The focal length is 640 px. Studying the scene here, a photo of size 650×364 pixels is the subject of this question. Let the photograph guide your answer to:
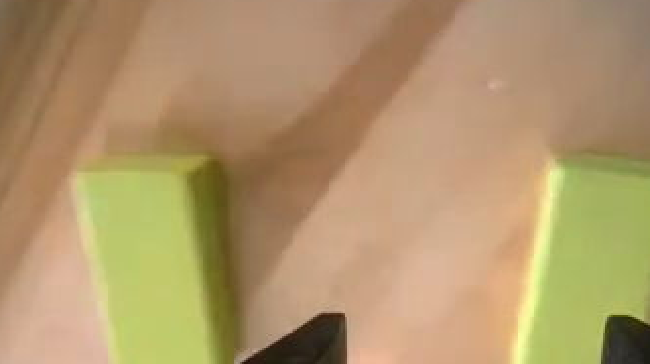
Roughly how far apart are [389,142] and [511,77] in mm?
33

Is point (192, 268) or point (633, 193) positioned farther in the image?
point (192, 268)

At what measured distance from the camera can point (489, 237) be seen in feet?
0.515

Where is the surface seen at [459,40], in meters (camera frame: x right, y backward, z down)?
(0.031, -0.144, -0.032)

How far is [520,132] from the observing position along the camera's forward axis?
147mm

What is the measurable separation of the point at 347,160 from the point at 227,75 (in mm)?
35

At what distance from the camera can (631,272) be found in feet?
0.456

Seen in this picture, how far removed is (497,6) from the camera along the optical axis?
0.460 feet

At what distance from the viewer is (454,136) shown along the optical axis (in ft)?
0.496

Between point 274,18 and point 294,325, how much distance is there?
0.081 meters

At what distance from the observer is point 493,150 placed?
0.150 meters

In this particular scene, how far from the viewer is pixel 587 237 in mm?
139

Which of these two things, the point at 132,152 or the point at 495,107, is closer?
the point at 495,107

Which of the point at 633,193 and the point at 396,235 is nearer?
the point at 633,193

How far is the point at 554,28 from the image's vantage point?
13.8 cm

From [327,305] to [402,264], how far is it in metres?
0.025

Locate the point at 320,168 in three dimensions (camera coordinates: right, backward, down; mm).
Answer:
(-1, -162, -3)

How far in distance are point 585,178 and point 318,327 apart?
0.237 ft

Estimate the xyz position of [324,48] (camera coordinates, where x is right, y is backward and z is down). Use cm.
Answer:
(0.0, -15.2, -3.1)

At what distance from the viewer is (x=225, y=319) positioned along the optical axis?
0.574 ft

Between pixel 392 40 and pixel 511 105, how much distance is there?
3.1cm
